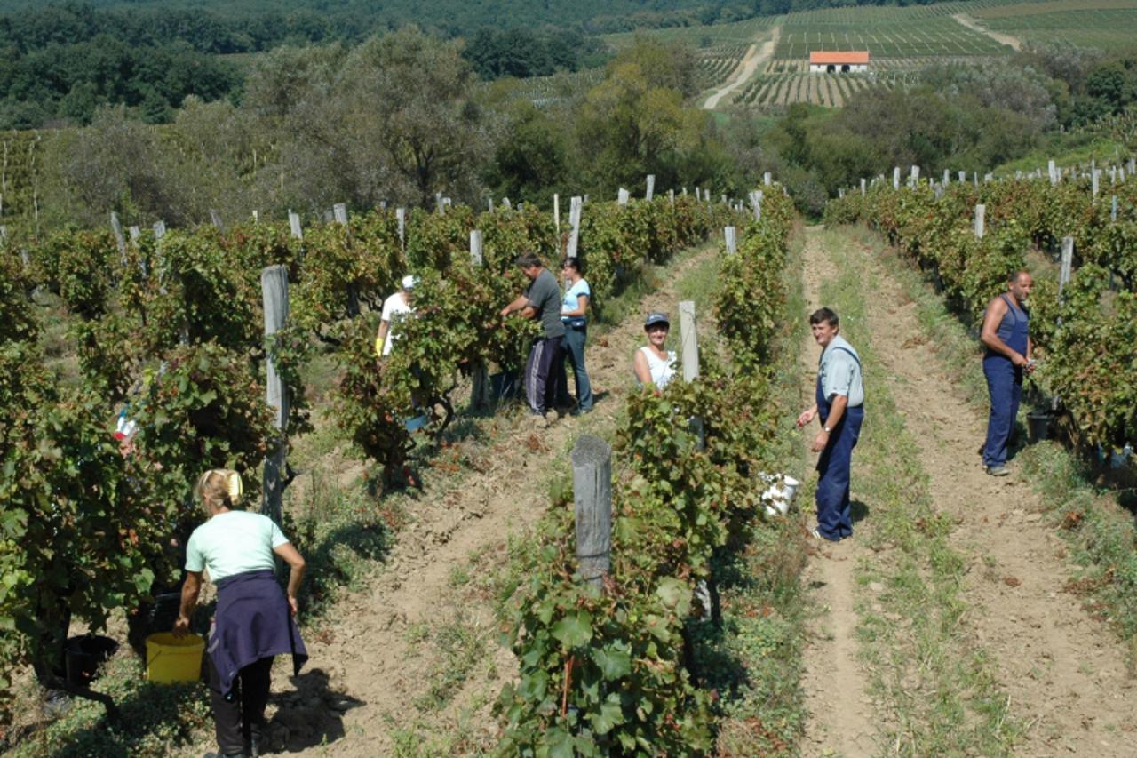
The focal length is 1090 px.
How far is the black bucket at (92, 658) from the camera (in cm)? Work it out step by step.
Endpoints: (64, 647), (118, 647)
Real size ≈ 27.9 cm
Size in the image = 118 - 64 = 54 px
Distance from the camera = focal length × real size / size in the image = 1090 × 27.9 / 54 = 563.2 cm
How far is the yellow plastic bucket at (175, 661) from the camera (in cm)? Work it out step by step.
Endpoints: (145, 658), (203, 658)
Real size ≈ 30.1 cm
Size in the image = 203 - 145 = 58 px
Distance from the camera = focal length × real size / size in the image = 1090 × 30.1 / 58 = 565.7 cm
